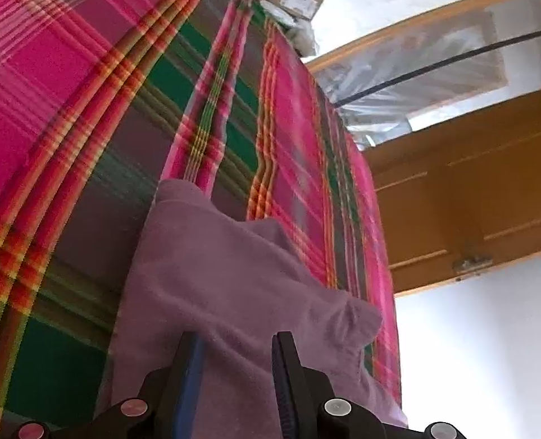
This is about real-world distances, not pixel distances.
Please give distance of point <182, 407> from point <9, 161>. 4.5 in
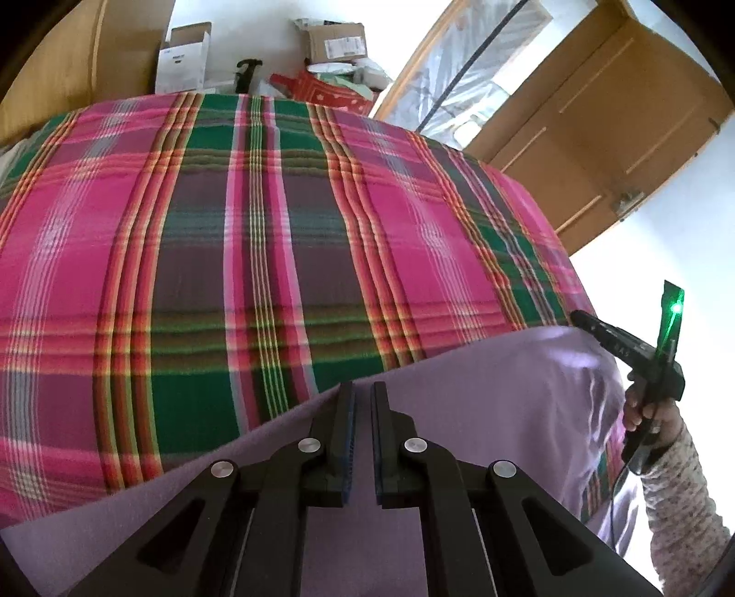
Please give distance of point <522, 438> from point <554, 166>. 59.6 in
